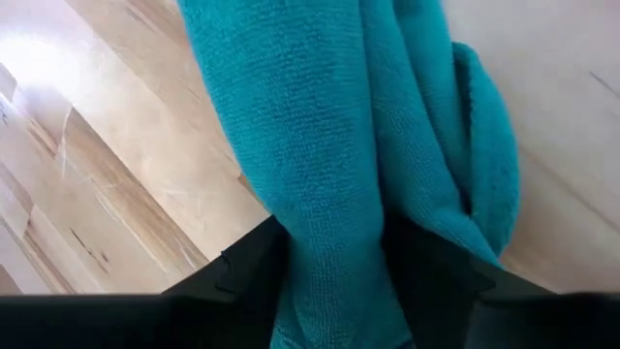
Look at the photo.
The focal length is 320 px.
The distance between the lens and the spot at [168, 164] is 15.7 cm.
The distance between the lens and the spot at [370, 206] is 8.7 cm.
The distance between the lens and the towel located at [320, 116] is 7.9 cm.
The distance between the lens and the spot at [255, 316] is 6.6 cm.
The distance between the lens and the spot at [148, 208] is 16.8 cm.
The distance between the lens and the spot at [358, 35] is 8.0 cm.
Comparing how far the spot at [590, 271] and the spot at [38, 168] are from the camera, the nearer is the spot at [590, 271].
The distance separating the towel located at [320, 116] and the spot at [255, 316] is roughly 4.8 cm.
